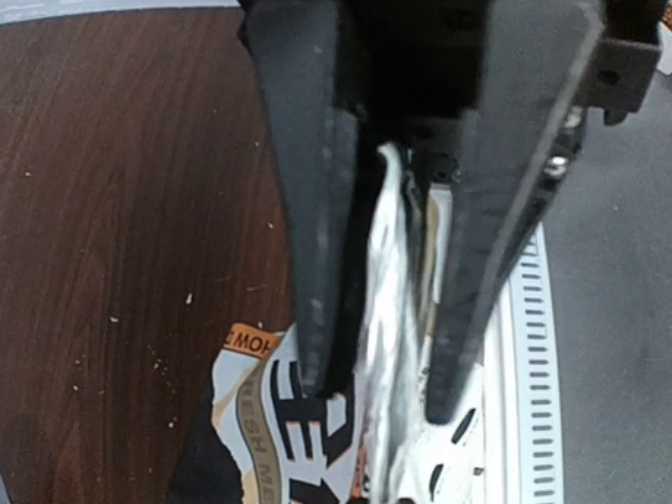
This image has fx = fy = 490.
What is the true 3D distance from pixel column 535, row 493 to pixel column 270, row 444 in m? roughly 0.266m
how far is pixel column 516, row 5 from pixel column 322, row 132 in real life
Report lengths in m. roughly 0.042m
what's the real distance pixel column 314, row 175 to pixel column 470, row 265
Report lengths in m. roughly 0.032m
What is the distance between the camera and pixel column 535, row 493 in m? roughly 0.338m
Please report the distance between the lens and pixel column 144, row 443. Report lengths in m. roughly 0.348m
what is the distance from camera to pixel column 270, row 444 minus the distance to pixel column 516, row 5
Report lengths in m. roughly 0.110m
